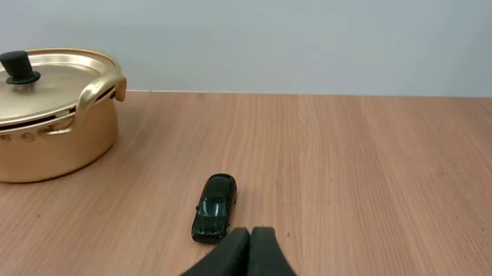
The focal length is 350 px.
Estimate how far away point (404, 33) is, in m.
0.44
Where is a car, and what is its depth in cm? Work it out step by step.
Location: (215, 208)
Edges: (197, 204), (231, 212)
Size in pixels = √((231 - 197)² + (212 - 204)²) = 35 px
Actual size ≈ 2.8 cm
Depth = focal length · actual size / size in pixels = 350 · 2.8 / 35 = 28.0 cm
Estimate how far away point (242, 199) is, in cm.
31.1
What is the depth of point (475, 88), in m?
0.48
